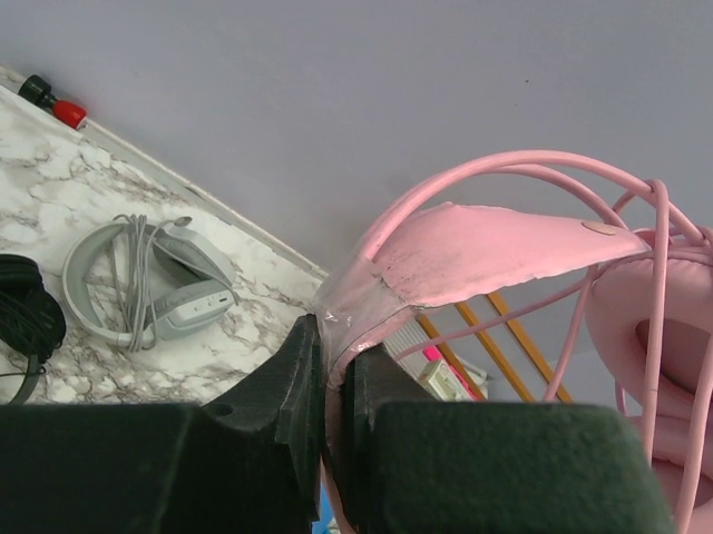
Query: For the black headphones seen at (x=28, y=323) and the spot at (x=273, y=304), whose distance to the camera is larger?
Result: the spot at (x=273, y=304)
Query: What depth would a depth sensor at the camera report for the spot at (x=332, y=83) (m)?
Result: 0.552 metres
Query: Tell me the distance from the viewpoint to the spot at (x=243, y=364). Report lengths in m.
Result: 0.667 metres
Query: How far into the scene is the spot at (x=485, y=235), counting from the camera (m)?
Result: 0.127 metres
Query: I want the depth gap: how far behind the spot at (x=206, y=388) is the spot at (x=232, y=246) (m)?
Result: 0.125 metres
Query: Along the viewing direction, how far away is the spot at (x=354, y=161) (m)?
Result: 0.641 metres
